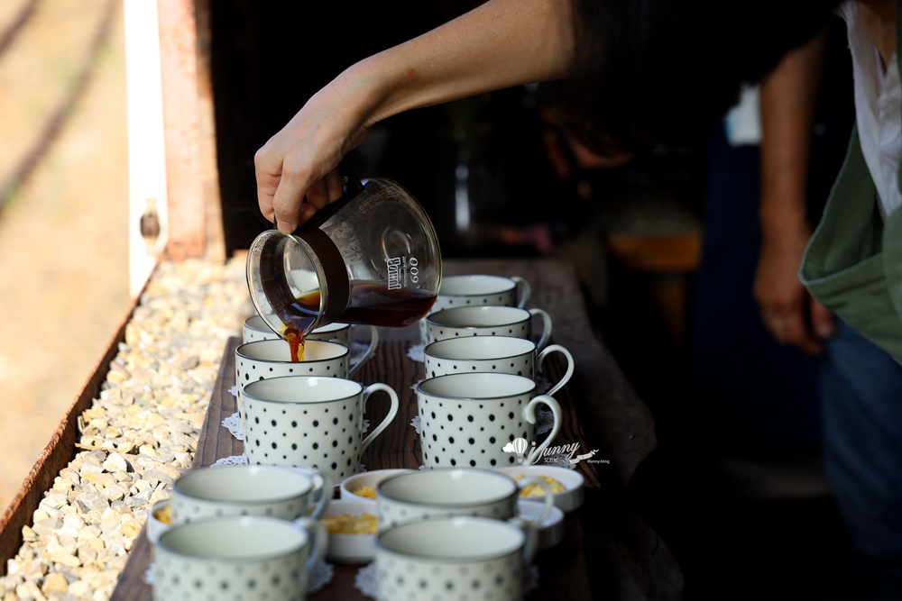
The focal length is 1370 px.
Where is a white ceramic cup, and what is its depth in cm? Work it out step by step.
Pixel: (452, 496)
Edge pixels: (376, 498), (553, 493)
Size in the image = sqrt((553 - 376)^2 + (498 - 493)^2) = 177 px
Real size ≈ 9.8 cm
Depth = focal length * real size / size in the image = 1370 * 9.8 / 177 = 75.9 cm
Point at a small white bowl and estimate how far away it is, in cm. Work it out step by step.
Pixel: (558, 475)
Edge pixels: (498, 468), (584, 496)
Size in the image = sqrt((584 - 498)^2 + (496 - 468)^2) = 90 px
Real size ≈ 5.3 cm
Depth = focal length * real size / size in the image = 1370 * 5.3 / 90 = 80.7 cm
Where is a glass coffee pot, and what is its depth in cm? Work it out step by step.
Pixel: (348, 264)
Edge pixels: (251, 295), (435, 235)
Size in the image = sqrt((435 - 251)^2 + (295 - 235)^2) = 194 px
Real size ≈ 14.4 cm
Depth = focal length * real size / size in the image = 1370 * 14.4 / 194 = 101.7 cm
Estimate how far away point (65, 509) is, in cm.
89.3
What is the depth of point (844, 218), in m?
1.057
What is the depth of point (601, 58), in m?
0.769
